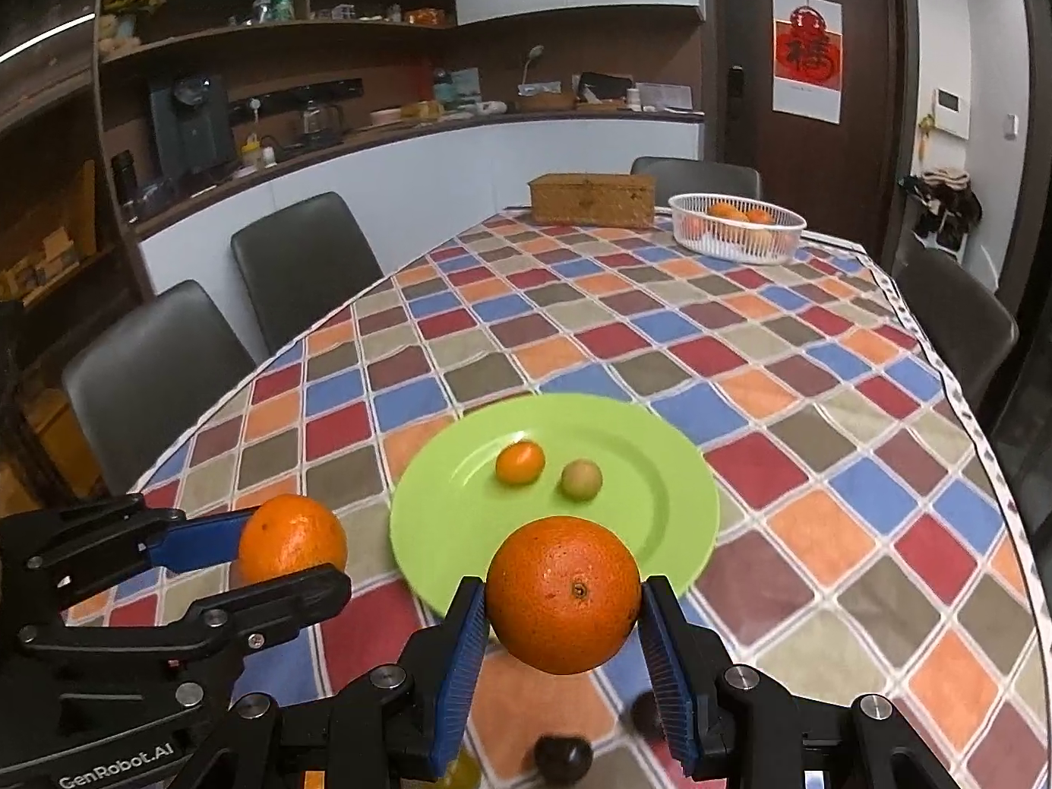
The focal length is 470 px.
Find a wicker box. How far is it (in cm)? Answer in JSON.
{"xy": [563, 197], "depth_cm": 84.1}
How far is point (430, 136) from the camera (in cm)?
131.3
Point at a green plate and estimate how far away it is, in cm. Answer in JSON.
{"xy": [453, 513], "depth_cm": 31.3}
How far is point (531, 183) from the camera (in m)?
0.844
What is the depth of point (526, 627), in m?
0.105
